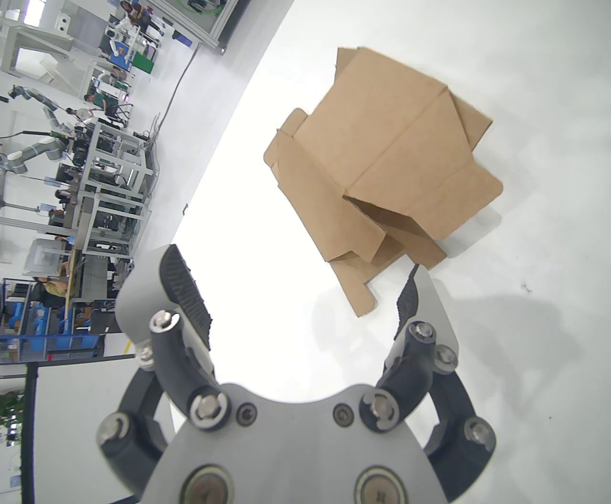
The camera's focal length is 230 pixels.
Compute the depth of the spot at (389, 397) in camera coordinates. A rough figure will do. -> 0.06m
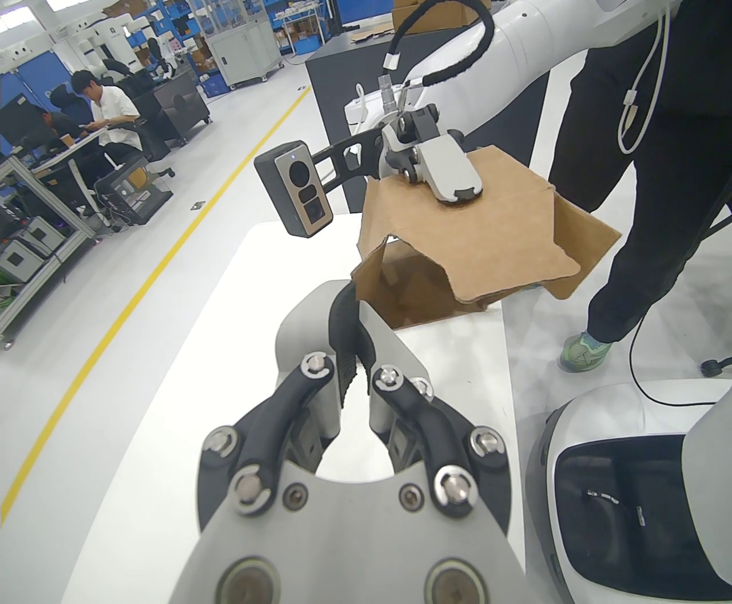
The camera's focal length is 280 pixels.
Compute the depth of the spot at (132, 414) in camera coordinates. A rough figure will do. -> 1.26m
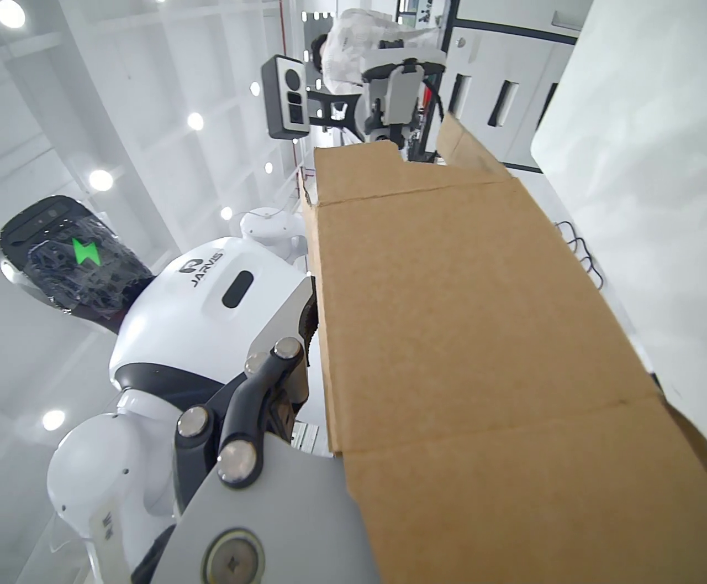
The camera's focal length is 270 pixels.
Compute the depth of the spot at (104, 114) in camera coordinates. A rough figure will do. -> 3.27m
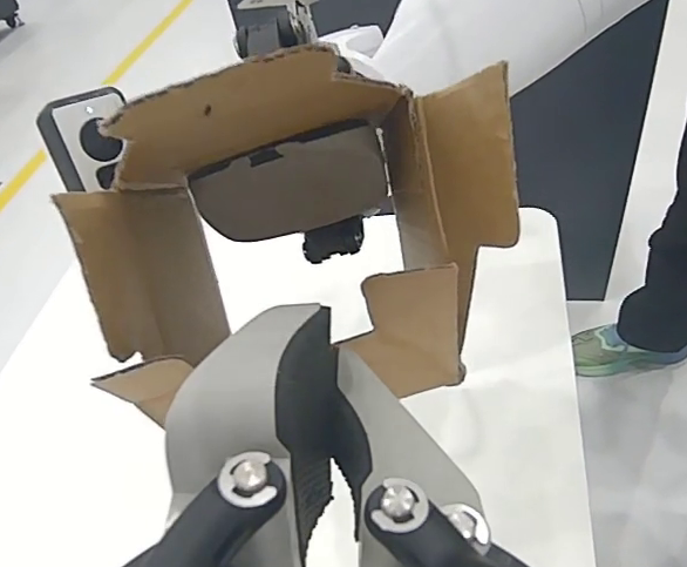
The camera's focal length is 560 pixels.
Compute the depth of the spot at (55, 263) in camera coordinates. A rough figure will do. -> 1.91m
